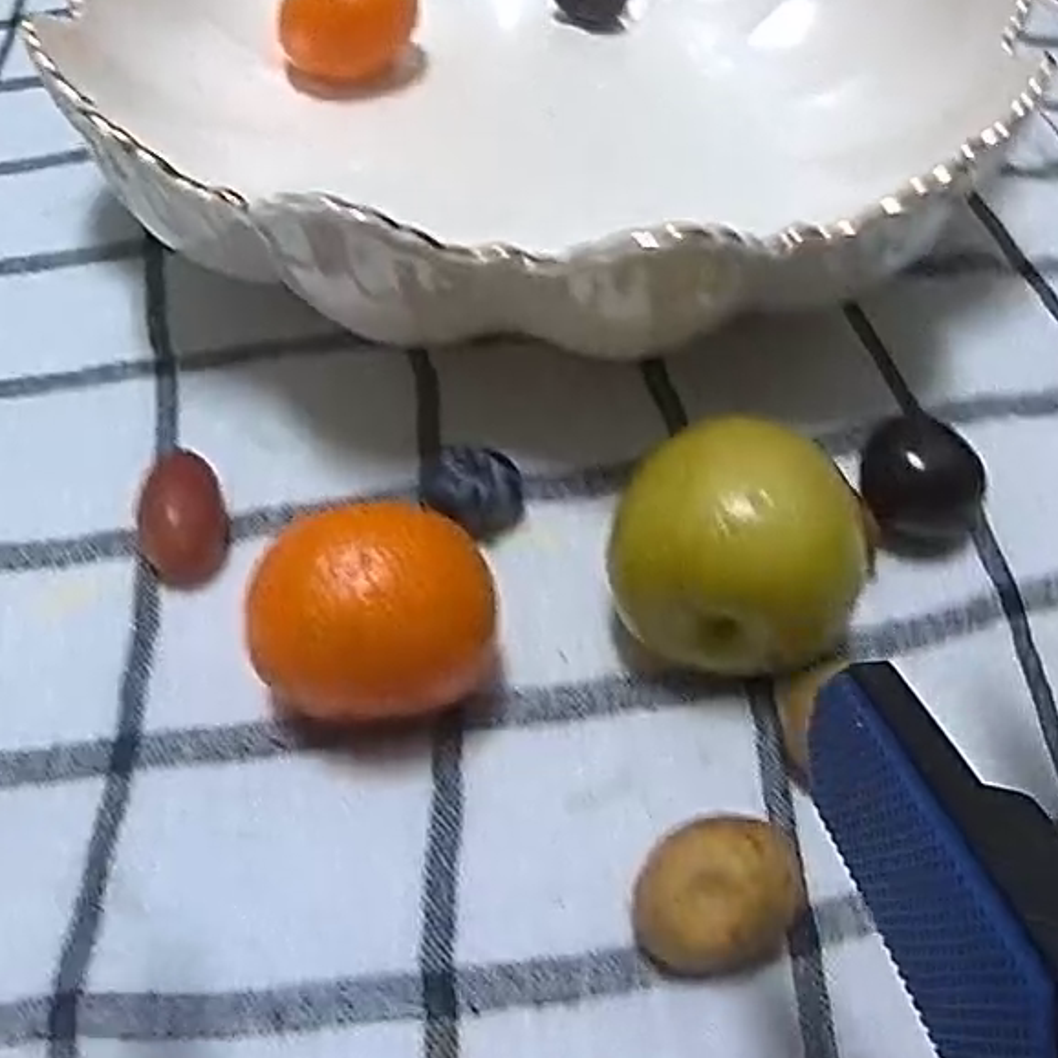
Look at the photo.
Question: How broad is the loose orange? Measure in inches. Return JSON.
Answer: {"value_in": 1.7}

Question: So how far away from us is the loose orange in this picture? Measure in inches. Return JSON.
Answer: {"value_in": 7.1}

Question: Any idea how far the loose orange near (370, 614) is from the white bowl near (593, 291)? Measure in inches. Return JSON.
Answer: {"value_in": 2.9}

